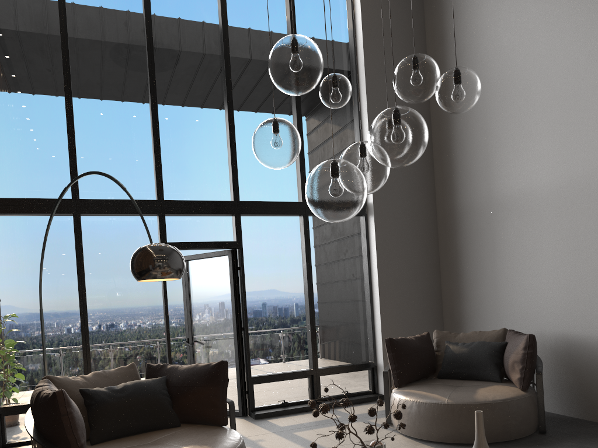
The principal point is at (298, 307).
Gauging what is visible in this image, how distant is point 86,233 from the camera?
17.7 feet

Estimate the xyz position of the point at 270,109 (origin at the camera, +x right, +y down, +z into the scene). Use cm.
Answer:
(-35, -240, 619)

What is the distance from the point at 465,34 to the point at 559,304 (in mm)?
3409

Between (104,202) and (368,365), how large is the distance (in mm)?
3646

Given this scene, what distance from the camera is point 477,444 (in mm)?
2344

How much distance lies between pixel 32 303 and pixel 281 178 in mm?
3099

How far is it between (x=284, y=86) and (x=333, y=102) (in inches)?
17.9

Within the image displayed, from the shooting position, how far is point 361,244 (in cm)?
664

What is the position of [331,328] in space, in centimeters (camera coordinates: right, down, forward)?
(42, 27, 646)

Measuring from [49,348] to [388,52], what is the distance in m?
5.36

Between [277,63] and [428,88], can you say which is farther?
[428,88]

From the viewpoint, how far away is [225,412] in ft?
12.9

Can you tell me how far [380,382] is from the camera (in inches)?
257

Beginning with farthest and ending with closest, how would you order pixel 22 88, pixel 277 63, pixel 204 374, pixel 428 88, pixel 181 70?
pixel 181 70
pixel 22 88
pixel 204 374
pixel 428 88
pixel 277 63

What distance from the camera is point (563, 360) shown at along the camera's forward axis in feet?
16.6

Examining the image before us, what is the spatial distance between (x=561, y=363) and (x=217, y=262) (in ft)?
12.8

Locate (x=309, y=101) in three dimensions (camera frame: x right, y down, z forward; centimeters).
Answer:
(14, -257, 639)

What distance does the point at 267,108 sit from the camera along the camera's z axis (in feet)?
20.3

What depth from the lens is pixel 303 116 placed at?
635 centimetres

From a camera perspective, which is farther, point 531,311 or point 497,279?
point 497,279

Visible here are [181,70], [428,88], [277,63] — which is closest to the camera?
[277,63]

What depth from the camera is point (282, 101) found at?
625cm

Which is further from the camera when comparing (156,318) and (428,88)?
(156,318)
